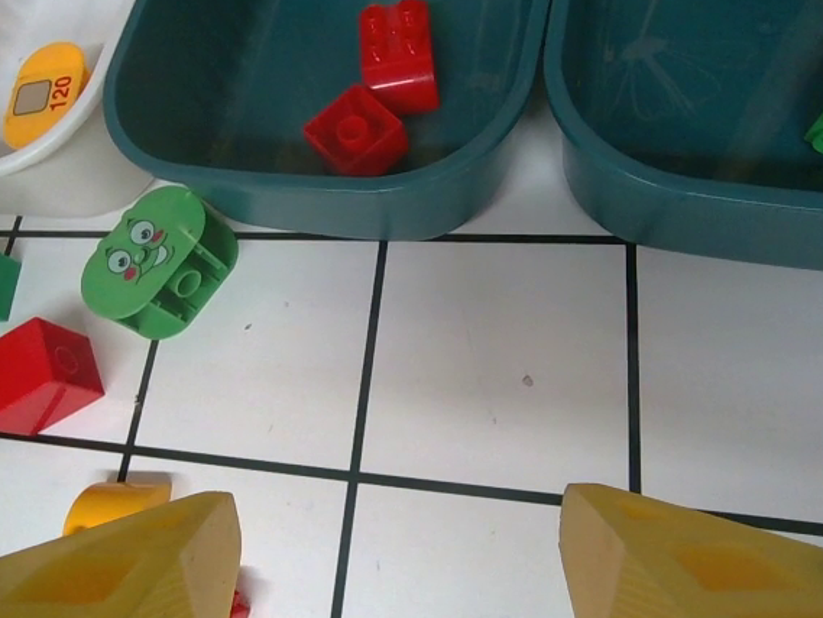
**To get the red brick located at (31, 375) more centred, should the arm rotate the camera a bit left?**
Yes.

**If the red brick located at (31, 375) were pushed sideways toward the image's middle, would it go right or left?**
Right.

